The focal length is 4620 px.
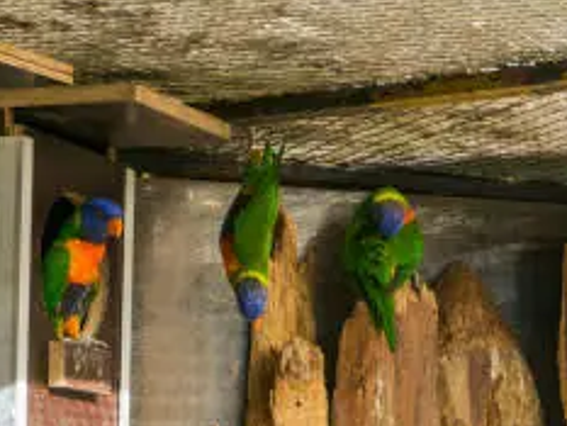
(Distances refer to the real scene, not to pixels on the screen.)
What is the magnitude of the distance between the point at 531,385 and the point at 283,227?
2.74ft

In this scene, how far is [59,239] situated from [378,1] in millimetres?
1280

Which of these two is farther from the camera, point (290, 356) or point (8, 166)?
point (290, 356)

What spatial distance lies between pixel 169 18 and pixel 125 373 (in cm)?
155

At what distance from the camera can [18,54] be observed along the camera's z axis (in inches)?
287

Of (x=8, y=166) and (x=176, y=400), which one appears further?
(x=176, y=400)

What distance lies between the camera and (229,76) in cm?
873

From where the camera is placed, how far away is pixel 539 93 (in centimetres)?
857

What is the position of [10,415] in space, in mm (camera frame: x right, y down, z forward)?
(-470, 348, 7972)

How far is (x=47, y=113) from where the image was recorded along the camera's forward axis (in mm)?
8239

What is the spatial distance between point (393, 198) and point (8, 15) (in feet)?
7.63

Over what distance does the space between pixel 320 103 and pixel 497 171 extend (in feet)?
5.47

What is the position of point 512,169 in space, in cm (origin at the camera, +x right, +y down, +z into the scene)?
(52, -10, 1058)

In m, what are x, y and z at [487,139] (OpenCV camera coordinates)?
(0.43, -0.15, 9.77)

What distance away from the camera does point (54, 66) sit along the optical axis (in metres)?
7.57

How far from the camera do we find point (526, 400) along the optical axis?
10.4 metres

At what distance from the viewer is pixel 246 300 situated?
360 inches

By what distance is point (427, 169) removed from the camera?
10.5 meters

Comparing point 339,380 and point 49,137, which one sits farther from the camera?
point 339,380

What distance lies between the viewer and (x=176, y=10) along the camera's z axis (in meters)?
7.50

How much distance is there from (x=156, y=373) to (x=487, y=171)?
47.0 inches
